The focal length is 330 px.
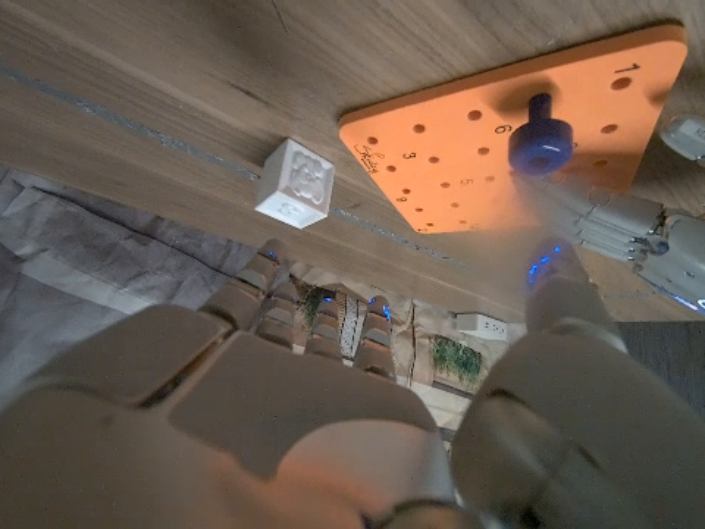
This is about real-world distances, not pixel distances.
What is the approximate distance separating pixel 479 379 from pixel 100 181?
937mm

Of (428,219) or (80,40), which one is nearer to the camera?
(80,40)

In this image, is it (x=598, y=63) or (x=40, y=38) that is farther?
(x=40, y=38)

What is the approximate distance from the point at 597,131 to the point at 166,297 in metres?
0.58

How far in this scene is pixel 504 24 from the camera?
0.18 m

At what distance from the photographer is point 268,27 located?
0.20 meters

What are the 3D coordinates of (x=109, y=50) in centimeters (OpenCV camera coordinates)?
(-17.0, -13.8, 23.6)

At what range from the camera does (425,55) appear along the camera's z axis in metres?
0.20

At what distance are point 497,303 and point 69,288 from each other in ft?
2.53

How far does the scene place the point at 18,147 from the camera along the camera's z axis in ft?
1.28

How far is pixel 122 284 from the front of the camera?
1.635ft

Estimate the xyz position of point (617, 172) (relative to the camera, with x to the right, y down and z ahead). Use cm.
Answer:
(20.6, -6.6, 25.6)

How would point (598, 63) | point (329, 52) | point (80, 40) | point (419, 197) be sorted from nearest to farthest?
point (598, 63) < point (329, 52) < point (80, 40) < point (419, 197)

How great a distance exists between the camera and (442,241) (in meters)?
0.46

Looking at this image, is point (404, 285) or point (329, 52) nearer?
point (329, 52)

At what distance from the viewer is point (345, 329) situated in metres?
0.69

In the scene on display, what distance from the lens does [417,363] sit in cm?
78.9

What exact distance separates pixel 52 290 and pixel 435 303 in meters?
0.72

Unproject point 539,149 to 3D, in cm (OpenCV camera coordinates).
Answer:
(10.2, -5.8, 18.1)

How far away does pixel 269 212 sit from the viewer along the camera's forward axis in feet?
1.04

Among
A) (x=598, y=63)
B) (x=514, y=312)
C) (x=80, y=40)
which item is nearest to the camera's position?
(x=598, y=63)

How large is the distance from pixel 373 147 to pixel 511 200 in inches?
5.73

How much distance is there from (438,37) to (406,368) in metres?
0.68
